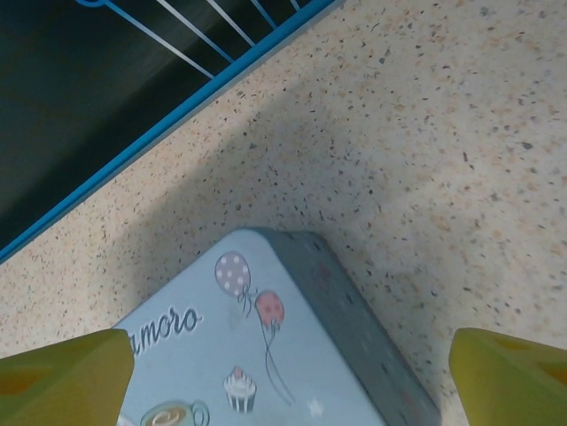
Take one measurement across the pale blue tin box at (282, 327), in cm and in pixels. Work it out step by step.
Real size ~ 12.6 cm
Edges: (117, 327), (380, 327)
Apparent size = 380 - 117 = 263 px
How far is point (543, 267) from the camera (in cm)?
15.7
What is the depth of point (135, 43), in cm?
19.6
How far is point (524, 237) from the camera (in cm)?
16.0
